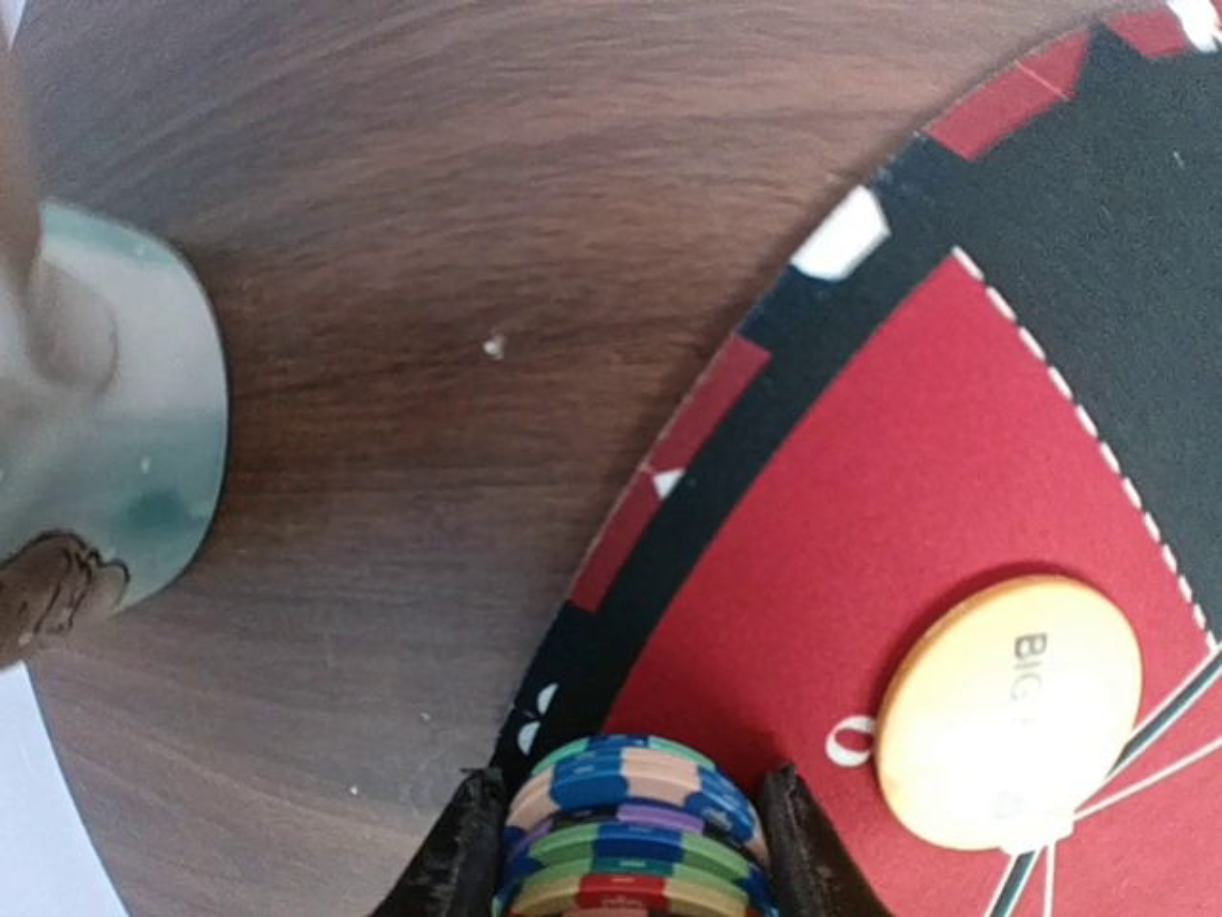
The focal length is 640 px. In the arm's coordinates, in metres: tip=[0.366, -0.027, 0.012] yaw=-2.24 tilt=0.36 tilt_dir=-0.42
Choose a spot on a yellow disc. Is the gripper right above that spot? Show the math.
Yellow disc: at (1007, 715)
Where the gripper would land: (637, 796)
Offset right in the picture: about 0.059 m
Offset up in the picture: about 0.016 m
Picture right, in the arm's axes = (cos(yaw), sin(yaw)) = (cos(-2.24), sin(-2.24)) = (-0.620, -0.784)
Picture up, in the arm's axes = (-sin(yaw), cos(yaw)) = (0.784, -0.620)
Move = offset right * picture right + offset up * picture up = 0.059 * (-0.620, -0.784) + 0.016 * (0.784, -0.620) = (-0.024, -0.056) m
Goal = tip + move = (0.366, -0.027) + (-0.024, -0.056) = (0.342, -0.083) m
Distance to move = sqrt((-0.024)^2 + (-0.056)^2) = 0.061 m
Lined up (within 0.02 m)? 0.061 >= 0.02, so no
